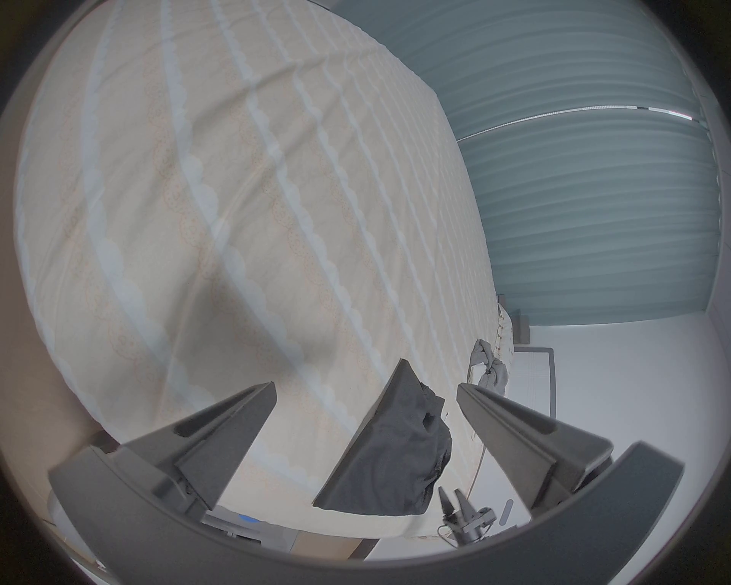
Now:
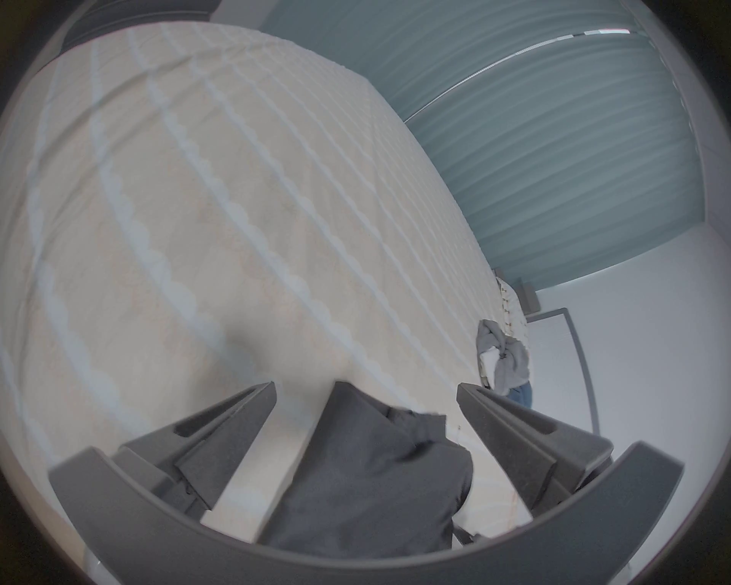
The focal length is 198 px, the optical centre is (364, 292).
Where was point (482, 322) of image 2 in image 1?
[479, 341]
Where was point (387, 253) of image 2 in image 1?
[435, 278]
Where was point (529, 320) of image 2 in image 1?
[516, 349]
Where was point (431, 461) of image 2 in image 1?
[434, 426]
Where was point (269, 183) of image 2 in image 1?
[386, 218]
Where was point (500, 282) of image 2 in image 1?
[501, 309]
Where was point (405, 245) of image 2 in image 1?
[445, 272]
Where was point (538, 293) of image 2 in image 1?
[531, 328]
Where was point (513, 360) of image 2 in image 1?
[496, 377]
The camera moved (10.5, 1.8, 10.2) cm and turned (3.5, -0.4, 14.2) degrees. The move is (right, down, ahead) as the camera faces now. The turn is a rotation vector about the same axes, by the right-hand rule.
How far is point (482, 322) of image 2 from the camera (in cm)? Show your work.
In image 1: (479, 341)
Lens distortion: too large to triangulate
Estimated depth ~ 54.4 cm
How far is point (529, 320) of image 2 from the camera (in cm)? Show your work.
In image 1: (516, 349)
Lens distortion: too large to triangulate
Estimated depth ~ 124.8 cm
